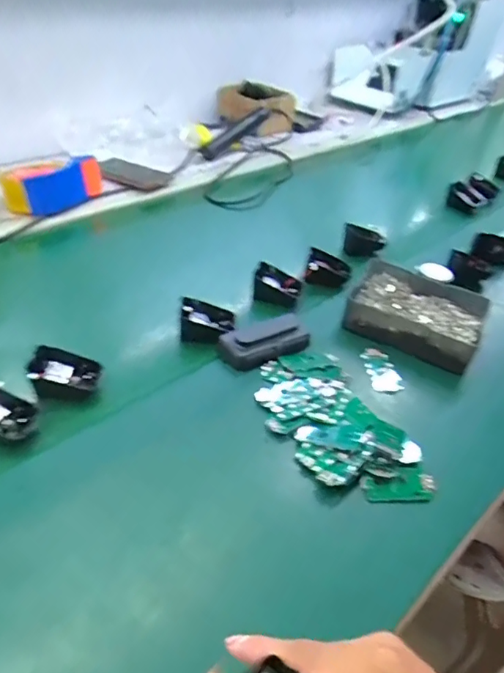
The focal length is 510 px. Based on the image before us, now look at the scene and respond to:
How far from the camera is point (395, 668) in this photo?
9.87 inches

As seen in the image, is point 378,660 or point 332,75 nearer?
point 378,660

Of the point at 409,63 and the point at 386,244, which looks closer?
the point at 386,244

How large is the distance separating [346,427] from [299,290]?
0.811 ft

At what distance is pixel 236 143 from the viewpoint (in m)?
1.144

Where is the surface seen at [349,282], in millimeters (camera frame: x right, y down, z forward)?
(140, -77, 738)

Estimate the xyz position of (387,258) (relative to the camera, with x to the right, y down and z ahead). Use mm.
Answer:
(216, -124, 817)

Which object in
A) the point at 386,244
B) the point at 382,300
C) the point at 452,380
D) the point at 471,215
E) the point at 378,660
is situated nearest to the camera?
the point at 378,660

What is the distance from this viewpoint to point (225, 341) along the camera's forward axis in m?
0.568

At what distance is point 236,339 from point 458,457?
297 mm

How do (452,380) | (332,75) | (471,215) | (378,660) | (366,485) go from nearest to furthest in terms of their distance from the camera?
1. (378,660)
2. (366,485)
3. (452,380)
4. (471,215)
5. (332,75)

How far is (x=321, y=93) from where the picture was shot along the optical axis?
1.675m

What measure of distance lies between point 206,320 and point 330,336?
0.496 feet

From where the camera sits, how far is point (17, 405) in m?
0.479

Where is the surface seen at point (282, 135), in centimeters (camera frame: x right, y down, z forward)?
(7.2, -47.4, 121.2)

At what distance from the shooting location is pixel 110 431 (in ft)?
1.635

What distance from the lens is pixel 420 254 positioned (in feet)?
2.688

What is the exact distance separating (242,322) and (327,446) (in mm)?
198

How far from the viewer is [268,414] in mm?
508

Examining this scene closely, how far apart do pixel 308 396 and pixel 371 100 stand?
125.3 centimetres

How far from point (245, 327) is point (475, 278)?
0.392 m

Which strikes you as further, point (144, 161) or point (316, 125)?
point (316, 125)

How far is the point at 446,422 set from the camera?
602 millimetres
